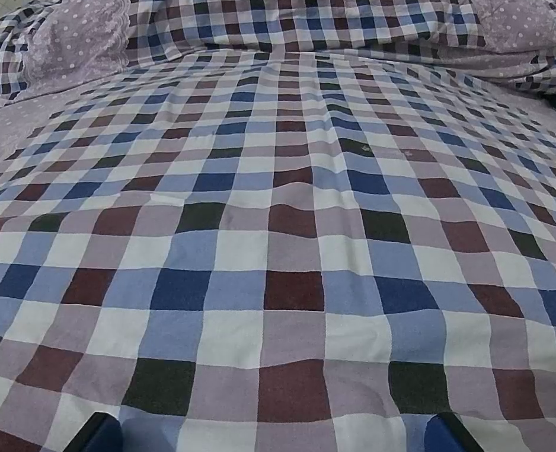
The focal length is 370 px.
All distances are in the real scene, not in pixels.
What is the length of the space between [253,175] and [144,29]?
0.513 meters

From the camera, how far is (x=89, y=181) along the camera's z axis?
0.253 meters

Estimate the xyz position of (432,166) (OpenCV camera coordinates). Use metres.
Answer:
(0.115, -0.049, 0.258)

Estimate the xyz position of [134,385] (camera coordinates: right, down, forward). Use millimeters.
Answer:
(-54, 56, 118)

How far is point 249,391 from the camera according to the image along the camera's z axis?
0.117 metres

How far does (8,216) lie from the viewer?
21.7 centimetres

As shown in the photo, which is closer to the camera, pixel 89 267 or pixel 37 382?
pixel 37 382

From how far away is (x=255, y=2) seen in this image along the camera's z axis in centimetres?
58.4

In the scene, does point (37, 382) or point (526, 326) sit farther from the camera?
point (526, 326)

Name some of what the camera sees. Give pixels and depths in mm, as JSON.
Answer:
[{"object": "checked sheet", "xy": [278, 234], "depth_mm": 185}]

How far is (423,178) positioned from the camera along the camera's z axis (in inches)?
9.57

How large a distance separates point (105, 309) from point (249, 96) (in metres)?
0.313

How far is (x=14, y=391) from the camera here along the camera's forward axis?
0.106 meters

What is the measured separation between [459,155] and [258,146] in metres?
0.169

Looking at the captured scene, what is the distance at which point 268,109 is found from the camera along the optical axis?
36.4 centimetres

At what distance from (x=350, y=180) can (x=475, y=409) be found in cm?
15.7

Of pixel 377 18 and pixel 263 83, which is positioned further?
pixel 377 18

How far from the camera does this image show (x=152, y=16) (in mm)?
560
